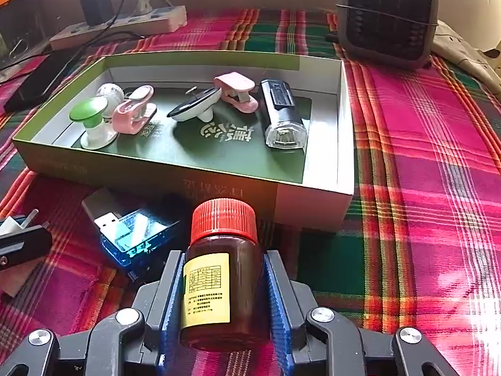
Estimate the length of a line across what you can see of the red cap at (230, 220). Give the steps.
Actual size ≈ 2.5 cm
Opposite edges: (192, 221), (255, 220)
Size in pixels = √((255 - 192)² + (221 - 220)²) = 63 px
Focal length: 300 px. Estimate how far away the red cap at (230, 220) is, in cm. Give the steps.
Depth = focal length × actual size / size in pixels = 300 × 2.5 / 63 = 11.9 cm
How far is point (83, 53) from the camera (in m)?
0.402
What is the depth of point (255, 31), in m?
0.377
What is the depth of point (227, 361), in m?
0.119
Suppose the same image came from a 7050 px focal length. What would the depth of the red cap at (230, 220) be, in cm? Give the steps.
Depth = focal length × actual size / size in pixels = 7050 × 2.5 / 63 = 279.8 cm
